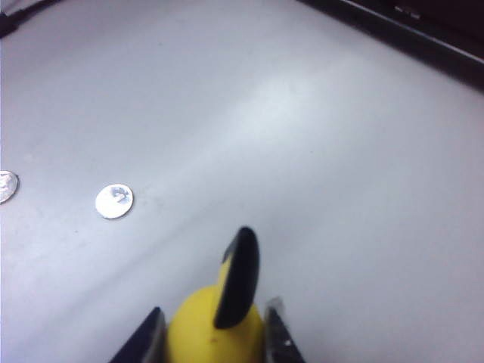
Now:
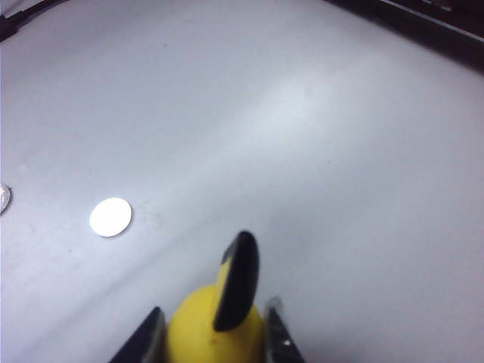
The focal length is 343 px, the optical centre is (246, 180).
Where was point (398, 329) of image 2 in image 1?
[370, 295]
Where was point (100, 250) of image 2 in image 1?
[105, 231]
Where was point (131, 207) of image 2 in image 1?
[132, 192]
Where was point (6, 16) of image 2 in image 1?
[6, 14]
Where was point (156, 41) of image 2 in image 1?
[152, 41]
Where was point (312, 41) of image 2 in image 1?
[297, 43]
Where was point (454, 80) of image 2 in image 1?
[423, 81]
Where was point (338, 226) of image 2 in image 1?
[320, 208]
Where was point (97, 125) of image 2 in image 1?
[98, 118]
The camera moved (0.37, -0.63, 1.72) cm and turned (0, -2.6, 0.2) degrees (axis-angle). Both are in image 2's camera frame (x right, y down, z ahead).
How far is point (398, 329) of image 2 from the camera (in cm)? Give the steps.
Match in image 1: (370, 295)
Lens distortion: small
Without the rotation = (370, 295) rotated by (0, 2.6, -0.2) degrees = (388, 297)
Shift in y = 297 - 329 = -32 px
Pixels from centre = 297 - 180 = 117 px
Depth = (focal length · move down - pixels from centre · move ahead) / shift = (343 · (-0.63) - 117 · 1.72) / (-32) = (-216.09 - 201.24) / (-32) = -417.33 / (-32) = 13.0 cm
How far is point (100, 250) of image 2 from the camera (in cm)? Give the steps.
Match in image 1: (105, 231)
Lens distortion: small
Without the rotation = (105, 231) rotated by (0, 2.6, -0.2) degrees = (123, 231)
Shift in x = 123 - 100 = 23 px
Pixels from centre = 123 - 246 = -123 px
Depth = (focal length · move right - pixels from centre · move ahead) / shift = (343 · 0.37 - (-123) · 1.72) / 23 = (126.91 - (-211.56)) / 23 = 338.47 / 23 = 14.7 cm
